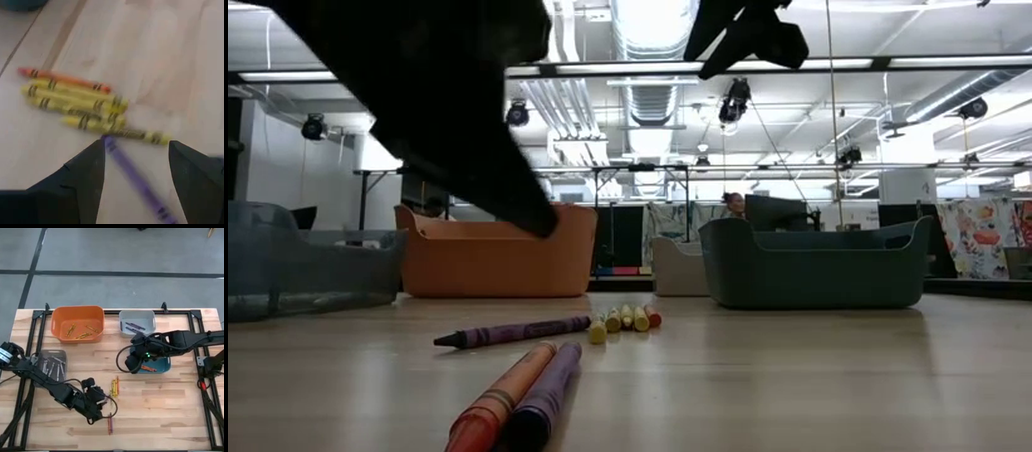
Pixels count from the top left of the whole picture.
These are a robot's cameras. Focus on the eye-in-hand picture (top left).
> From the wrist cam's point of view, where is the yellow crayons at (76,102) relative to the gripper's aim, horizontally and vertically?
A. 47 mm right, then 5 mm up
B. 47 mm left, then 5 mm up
B
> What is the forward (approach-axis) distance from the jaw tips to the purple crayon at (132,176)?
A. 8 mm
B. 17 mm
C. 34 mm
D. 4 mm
C
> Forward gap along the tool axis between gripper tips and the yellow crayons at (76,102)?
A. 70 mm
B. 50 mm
A
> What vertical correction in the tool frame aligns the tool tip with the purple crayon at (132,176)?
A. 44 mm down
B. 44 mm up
A
